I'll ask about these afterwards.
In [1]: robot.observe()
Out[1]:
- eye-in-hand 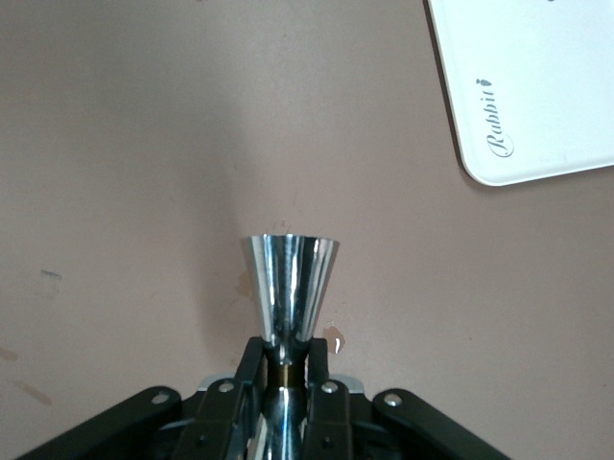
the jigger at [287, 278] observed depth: 5.4 inches
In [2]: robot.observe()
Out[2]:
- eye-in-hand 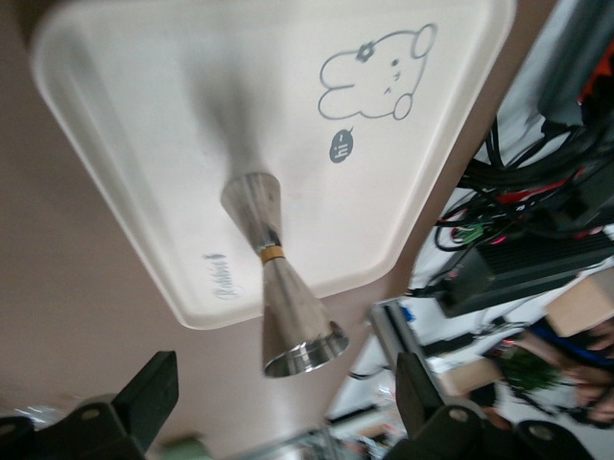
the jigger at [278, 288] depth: 7.5 inches
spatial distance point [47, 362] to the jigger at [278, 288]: 11.7 inches
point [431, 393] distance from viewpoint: 4.6 inches
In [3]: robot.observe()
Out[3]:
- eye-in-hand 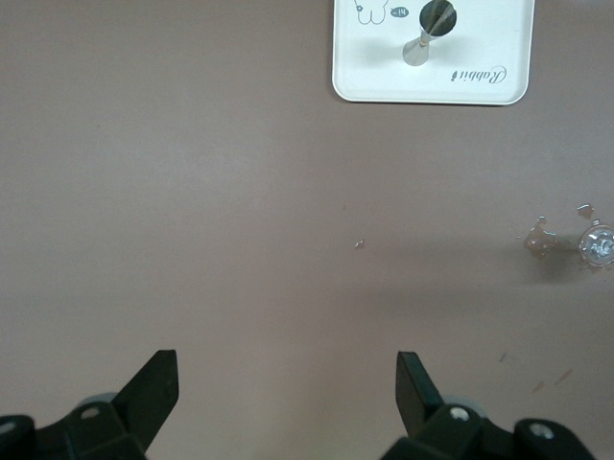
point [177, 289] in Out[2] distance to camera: 12.5 inches
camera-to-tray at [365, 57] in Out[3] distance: 23.1 inches
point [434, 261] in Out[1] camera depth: 14.9 inches
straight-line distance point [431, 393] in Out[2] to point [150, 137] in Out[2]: 6.7 inches
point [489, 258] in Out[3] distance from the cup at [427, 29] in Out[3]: 14.5 inches
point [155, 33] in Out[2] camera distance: 5.9 inches
